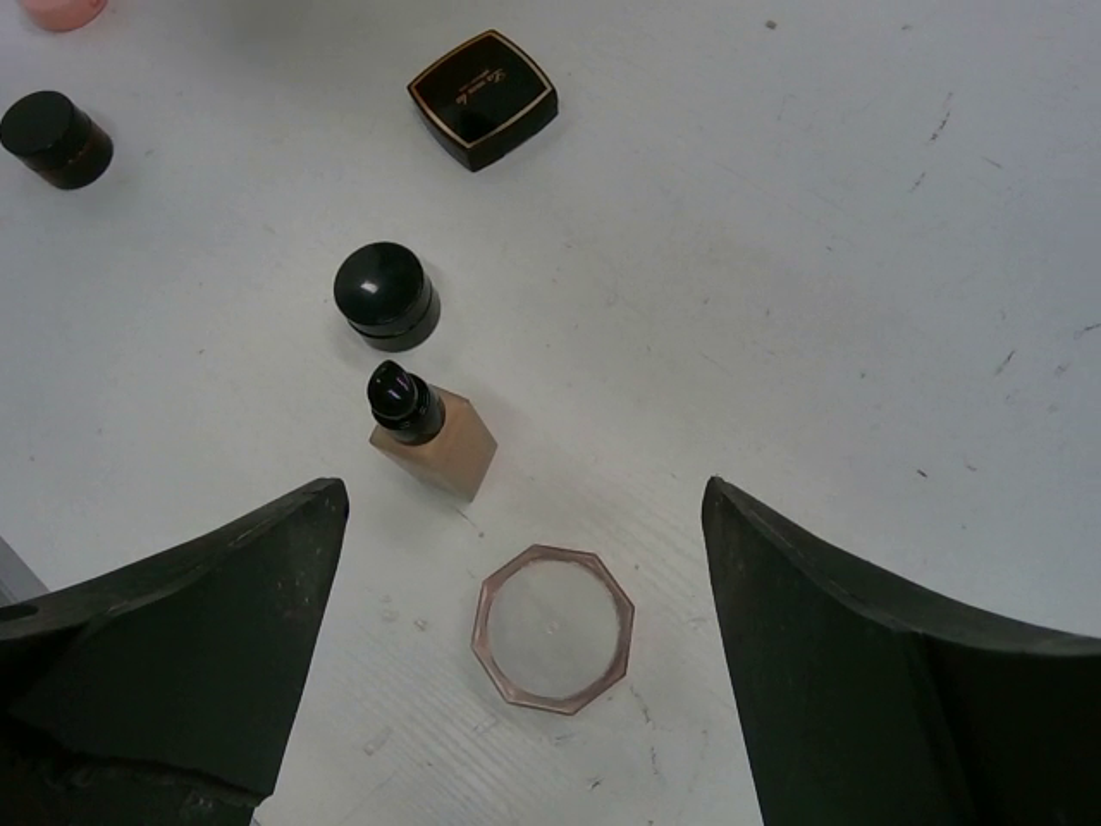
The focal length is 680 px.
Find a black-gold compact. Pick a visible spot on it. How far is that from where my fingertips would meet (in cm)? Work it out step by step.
Where the fingertips would meet: at (522, 498), depth ~ 14.9 cm
Black-gold compact: at (484, 98), depth ~ 36.5 cm
Ahead = object depth - fingertip depth = 36.5 - 14.9 = 21.6 cm
Right of the fingertips ~ -3.0 cm
Down from the fingertips ~ -19.3 cm
Distance = sqrt(ahead**2 + right**2 + down**2) = sqrt(21.6**2 + (-3.0)**2 + (-19.3)**2) = 29.1 cm
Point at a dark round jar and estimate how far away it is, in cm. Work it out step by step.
Location: (47, 133)
Opposite edges: (32, 169), (81, 111)
Apparent size = sqrt((81 - 32)**2 + (169 - 111)**2) = 76 px
Physical size ~ 4.3 cm
Distance = focal length * physical size / apparent size = 680 * 4.3 / 76 = 38.5 cm
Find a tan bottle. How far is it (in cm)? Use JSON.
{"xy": [430, 429], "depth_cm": 25.2}
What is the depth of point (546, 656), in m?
0.269
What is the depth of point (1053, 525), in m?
0.288
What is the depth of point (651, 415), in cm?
32.2
